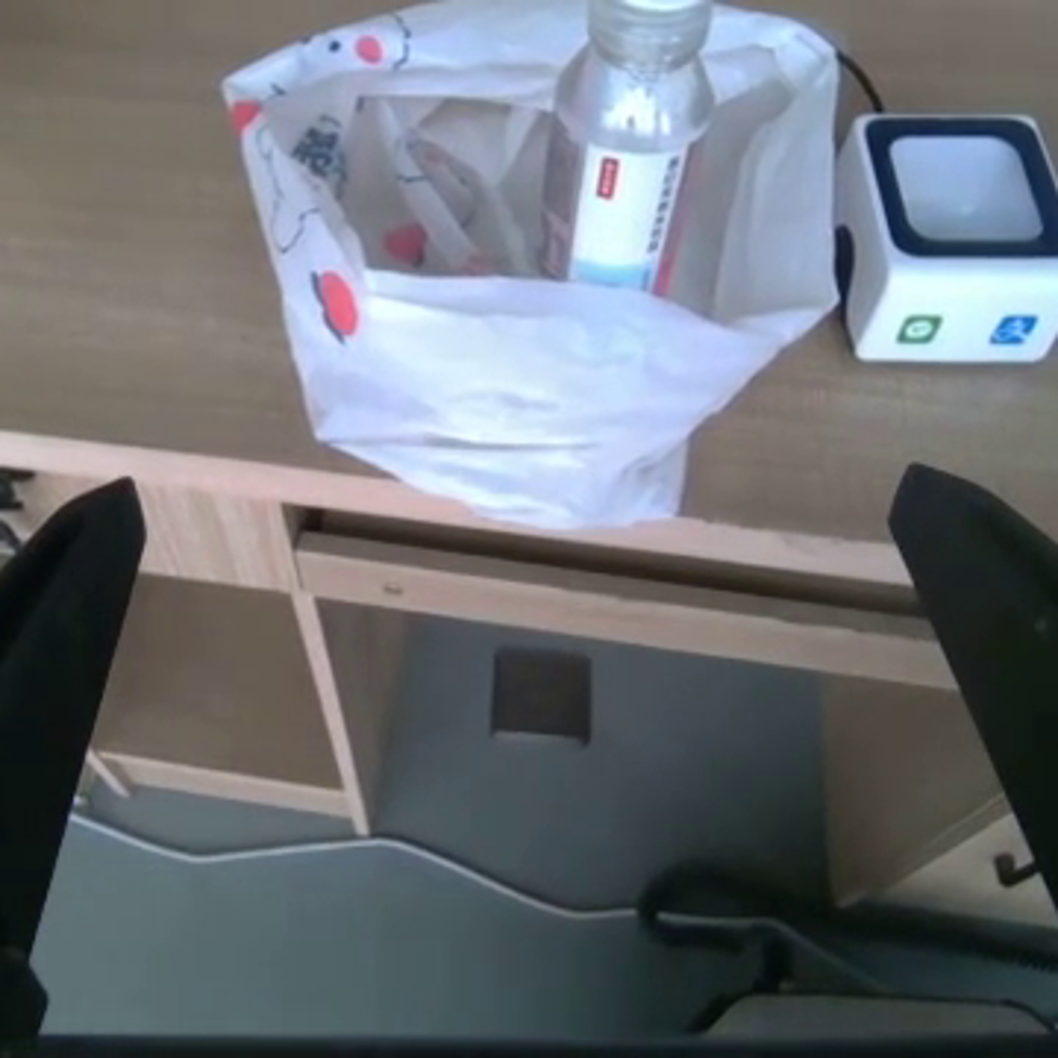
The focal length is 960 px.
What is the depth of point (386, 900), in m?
1.059
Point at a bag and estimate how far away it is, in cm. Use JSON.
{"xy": [518, 386], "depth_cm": 37.8}
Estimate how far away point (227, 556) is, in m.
0.557
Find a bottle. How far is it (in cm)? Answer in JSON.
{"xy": [636, 101], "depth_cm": 32.6}
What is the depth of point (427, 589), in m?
0.554
